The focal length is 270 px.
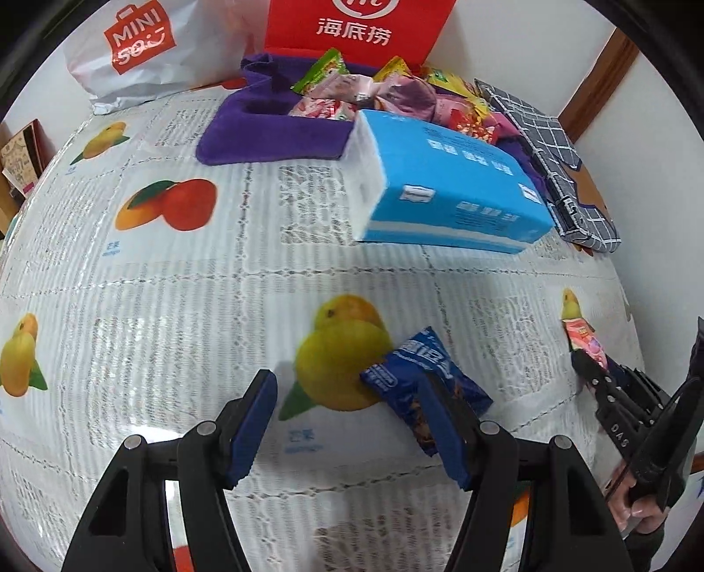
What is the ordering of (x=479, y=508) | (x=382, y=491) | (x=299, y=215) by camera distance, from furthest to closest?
(x=299, y=215), (x=382, y=491), (x=479, y=508)

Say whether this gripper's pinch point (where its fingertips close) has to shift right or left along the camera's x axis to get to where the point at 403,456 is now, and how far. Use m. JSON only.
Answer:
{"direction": "right", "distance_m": 0.029}

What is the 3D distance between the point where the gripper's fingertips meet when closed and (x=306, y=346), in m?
0.026

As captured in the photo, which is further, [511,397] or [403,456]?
[511,397]

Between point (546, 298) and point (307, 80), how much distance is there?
1.093 ft

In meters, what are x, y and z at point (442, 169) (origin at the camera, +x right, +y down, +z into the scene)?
(0.055, -0.080, 0.137)

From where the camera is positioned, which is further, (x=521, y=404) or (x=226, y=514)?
(x=521, y=404)

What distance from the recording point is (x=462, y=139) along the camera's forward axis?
0.161 metres

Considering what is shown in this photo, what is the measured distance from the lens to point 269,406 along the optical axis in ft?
0.339

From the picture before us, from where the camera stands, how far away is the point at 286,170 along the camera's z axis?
18.4cm

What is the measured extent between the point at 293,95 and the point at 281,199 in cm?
17.7

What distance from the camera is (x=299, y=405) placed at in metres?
0.122

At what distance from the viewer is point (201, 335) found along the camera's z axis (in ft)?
0.412

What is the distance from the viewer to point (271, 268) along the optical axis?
5.92 inches

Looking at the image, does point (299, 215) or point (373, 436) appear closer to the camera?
point (373, 436)

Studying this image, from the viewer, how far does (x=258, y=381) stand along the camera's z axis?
0.102 meters

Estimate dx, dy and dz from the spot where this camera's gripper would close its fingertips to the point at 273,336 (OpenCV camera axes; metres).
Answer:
(-0.038, -0.019, 0.005)

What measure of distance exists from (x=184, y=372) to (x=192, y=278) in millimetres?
53

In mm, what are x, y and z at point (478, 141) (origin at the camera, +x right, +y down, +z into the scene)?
(105, -133, 170)

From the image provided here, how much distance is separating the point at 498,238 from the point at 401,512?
0.197 meters

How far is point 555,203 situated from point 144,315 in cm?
43.8

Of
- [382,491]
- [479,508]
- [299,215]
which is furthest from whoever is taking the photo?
[299,215]

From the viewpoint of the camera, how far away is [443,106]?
0.219 metres

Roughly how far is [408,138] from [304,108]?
134 mm

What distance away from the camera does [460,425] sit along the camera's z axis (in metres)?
0.075

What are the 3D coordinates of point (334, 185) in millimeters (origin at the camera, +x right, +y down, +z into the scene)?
(-10, -90, 188)

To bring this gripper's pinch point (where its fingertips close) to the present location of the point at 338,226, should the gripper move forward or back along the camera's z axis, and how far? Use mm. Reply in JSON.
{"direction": "forward", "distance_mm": 44}
